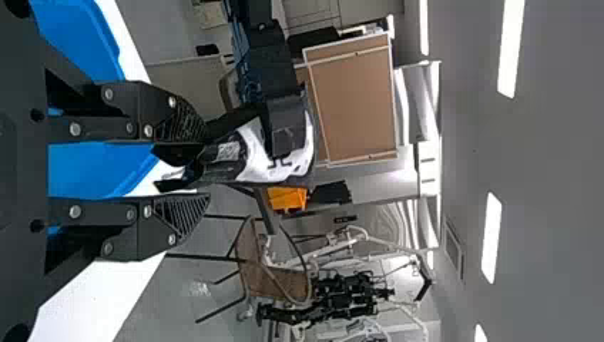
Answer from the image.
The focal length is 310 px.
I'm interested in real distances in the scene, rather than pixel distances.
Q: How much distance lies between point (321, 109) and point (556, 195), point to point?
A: 2.35 m
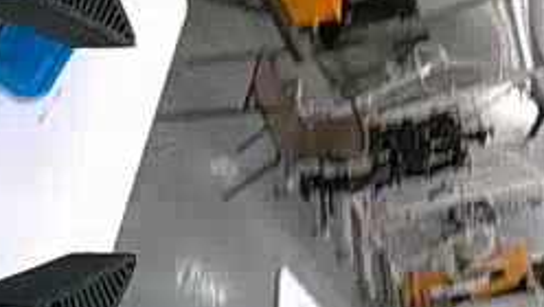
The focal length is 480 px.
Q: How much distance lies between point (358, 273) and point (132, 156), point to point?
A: 3.90 m
